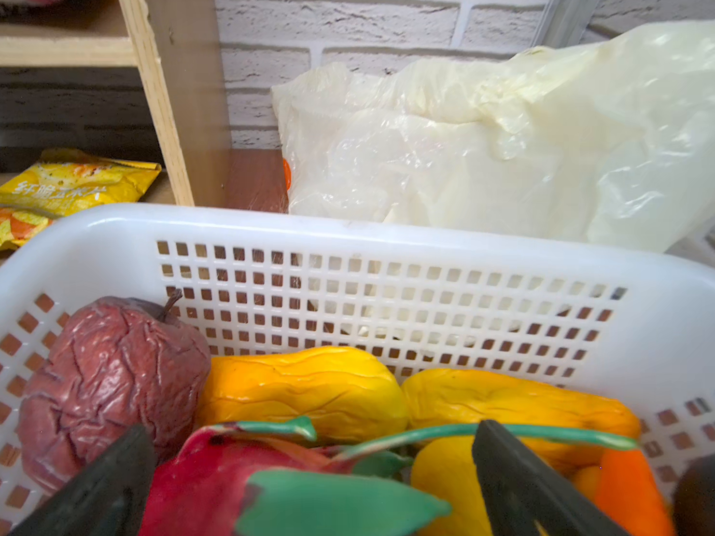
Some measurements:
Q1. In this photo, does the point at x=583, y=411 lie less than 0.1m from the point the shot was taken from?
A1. No

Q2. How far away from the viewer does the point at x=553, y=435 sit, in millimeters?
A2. 158mm

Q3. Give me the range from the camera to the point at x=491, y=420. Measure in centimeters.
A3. 10.0cm

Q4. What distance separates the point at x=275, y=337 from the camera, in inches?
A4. 7.9in

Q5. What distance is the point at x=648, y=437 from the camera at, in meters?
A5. 0.197m

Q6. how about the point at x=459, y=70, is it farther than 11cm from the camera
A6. Yes

